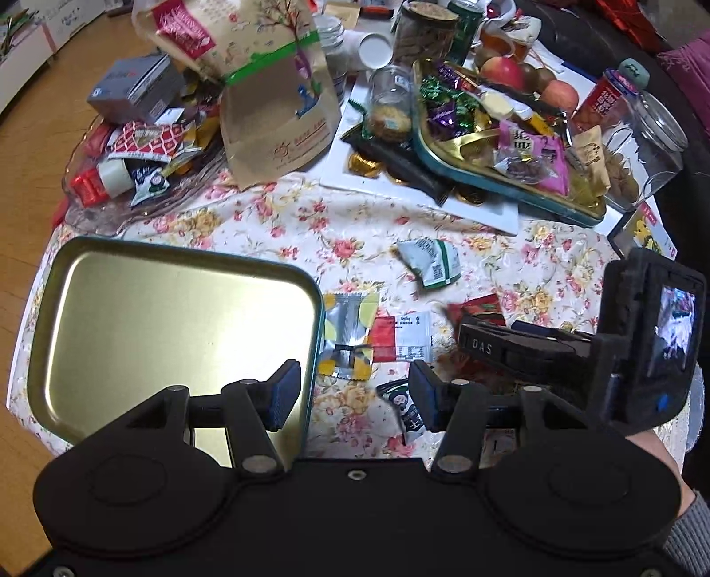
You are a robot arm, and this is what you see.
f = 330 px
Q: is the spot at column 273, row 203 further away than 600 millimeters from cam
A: No
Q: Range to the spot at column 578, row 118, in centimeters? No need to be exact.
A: ~44 centimeters
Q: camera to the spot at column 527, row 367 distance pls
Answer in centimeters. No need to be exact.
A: ~16 centimeters
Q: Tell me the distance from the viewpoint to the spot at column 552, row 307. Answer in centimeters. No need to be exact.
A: ~33 centimeters
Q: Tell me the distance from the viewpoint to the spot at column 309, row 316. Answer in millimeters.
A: ~294 millimeters
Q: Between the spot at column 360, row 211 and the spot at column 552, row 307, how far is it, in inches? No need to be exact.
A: ~9 inches
